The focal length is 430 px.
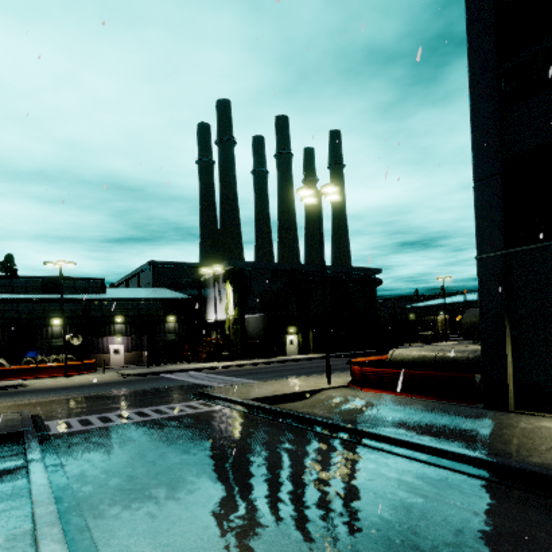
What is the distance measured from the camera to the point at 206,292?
53.6 meters

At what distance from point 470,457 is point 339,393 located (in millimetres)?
10910

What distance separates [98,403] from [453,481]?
1849 cm

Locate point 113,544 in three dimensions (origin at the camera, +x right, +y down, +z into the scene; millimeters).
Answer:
(-2434, 4041, 6042)

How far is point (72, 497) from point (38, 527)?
6.11 feet

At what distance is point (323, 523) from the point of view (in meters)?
6.27

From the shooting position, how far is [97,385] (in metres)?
30.1

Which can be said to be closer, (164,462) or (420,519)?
(420,519)

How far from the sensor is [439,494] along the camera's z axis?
23.2ft

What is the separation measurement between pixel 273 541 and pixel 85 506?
398 centimetres

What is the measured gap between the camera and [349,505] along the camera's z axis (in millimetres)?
6866

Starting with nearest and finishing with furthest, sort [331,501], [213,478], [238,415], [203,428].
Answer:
1. [331,501]
2. [213,478]
3. [203,428]
4. [238,415]

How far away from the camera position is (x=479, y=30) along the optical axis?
14973 mm

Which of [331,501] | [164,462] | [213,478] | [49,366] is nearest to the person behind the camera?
[331,501]

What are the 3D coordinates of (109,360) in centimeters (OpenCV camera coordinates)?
(-1913, 1008, 4974)

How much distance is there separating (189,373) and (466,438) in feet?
92.2

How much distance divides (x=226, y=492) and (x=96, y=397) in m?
18.1

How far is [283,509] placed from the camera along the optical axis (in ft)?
22.6

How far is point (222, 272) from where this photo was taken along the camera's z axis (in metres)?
49.6

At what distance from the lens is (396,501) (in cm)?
690

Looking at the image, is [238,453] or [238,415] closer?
[238,453]

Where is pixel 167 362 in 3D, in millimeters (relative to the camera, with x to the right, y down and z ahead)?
(-12102, 10066, 47979)

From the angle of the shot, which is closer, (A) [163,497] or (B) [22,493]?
(A) [163,497]
